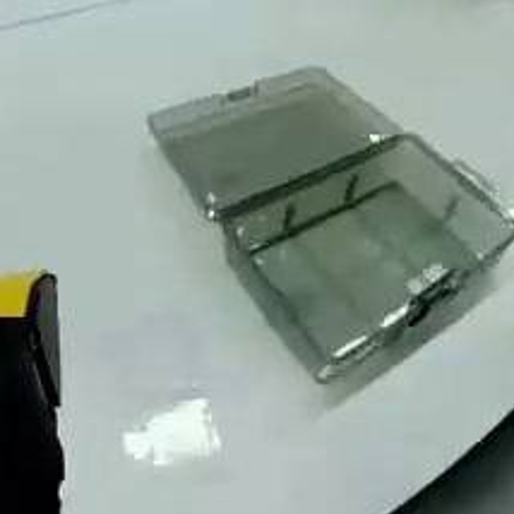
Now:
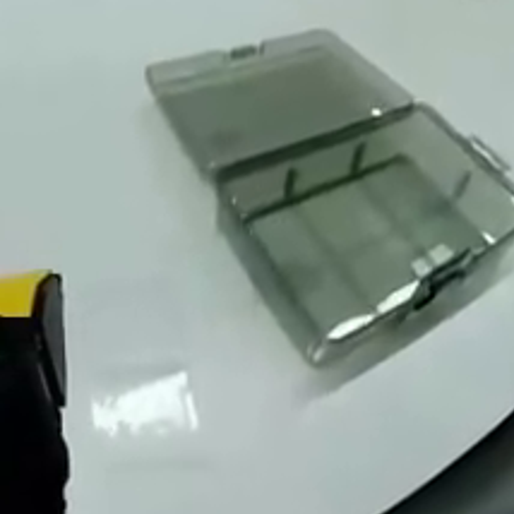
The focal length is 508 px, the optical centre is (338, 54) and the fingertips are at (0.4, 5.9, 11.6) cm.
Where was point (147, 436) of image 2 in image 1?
[170, 456]
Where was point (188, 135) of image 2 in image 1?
[192, 178]
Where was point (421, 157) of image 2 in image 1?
[410, 183]
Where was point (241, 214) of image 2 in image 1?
[246, 248]
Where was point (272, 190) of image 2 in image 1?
[273, 225]
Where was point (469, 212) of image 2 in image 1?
[458, 231]
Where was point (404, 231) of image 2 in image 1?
[398, 253]
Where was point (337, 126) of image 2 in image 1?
[330, 160]
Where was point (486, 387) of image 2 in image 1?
[482, 396]
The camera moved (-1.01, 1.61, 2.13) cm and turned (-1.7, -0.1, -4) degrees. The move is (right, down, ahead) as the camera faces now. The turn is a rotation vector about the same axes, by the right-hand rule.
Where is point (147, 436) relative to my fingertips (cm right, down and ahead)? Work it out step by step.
Match in image 1: (170, 456)
Lens distortion: too large to triangulate
Estimated depth ≈ 17.2 cm
Right of the camera ≈ -8.8 cm
Down from the camera ≈ 17.6 cm
Offset = (right, down, depth) − fingertips = (-8.8, 17.6, 17.2) − (0.4, 5.9, 11.6) = (-9.2, 11.7, 5.6) cm
Between the fingers? no
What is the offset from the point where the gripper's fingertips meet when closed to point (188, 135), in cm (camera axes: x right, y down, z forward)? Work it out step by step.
Match in image 1: (192, 178)
Lens distortion: too large to triangulate
Estimated depth ≈ 30.2 cm
Right of the camera ≈ -9.3 cm
Down from the camera ≈ 5.0 cm
Offset = (right, down, depth) − fingertips = (-9.3, 5.0, 30.2) − (0.4, 5.9, 11.6) = (-9.7, -0.9, 18.6) cm
Between the fingers? no
